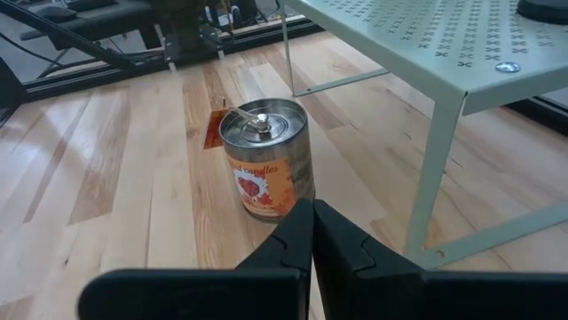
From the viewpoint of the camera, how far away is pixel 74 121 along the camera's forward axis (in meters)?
0.488

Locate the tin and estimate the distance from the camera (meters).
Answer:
[265, 160], 0.223 meters

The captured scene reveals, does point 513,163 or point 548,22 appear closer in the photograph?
point 548,22

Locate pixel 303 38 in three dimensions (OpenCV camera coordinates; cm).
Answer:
(4.1, -28.1, 66.0)

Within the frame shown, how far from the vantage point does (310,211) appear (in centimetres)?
9.1

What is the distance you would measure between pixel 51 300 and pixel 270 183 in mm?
204

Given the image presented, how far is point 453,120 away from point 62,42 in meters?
0.682

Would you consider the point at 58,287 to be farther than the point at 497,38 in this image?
Yes

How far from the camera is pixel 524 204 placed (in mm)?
249

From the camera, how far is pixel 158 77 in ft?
1.954

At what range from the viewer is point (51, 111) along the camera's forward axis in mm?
532

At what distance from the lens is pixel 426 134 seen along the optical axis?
1.113ft

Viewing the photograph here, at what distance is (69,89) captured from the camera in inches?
23.11

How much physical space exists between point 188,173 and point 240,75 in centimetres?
27.4

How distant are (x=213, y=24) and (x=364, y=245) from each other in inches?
27.49

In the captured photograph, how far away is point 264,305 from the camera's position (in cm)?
3.5

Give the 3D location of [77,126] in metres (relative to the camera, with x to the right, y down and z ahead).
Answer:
(-0.340, -0.058, 0.472)

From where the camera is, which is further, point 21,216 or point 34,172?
point 34,172
